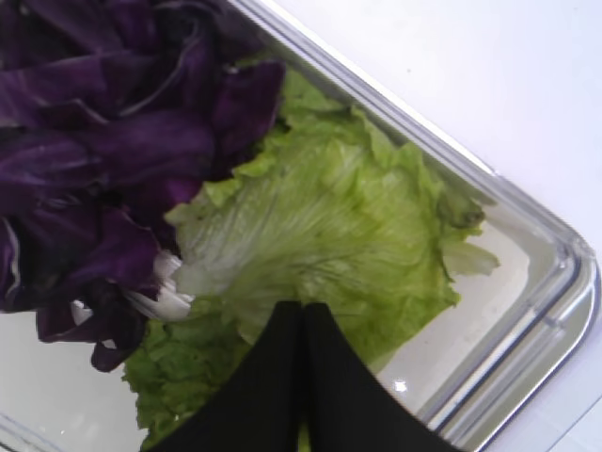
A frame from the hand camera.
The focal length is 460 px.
What's the camera depth reading for pixel (564, 98) in cm? In camera coordinates, pixel (564, 98) has a depth of 15.7 centimetres.
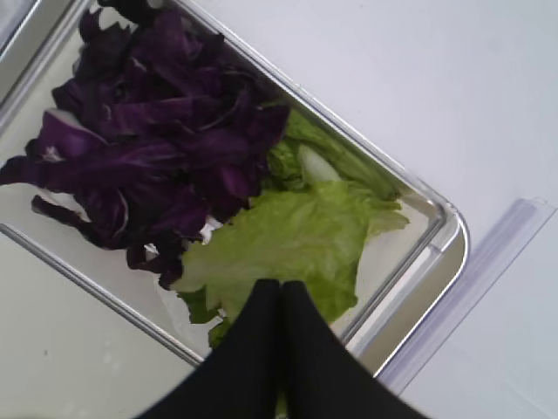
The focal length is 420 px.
What's the camera depth reading for the purple cabbage at (149, 149) in cm? In camera coordinates, the purple cabbage at (149, 149) has a depth of 21.3 centimetres.
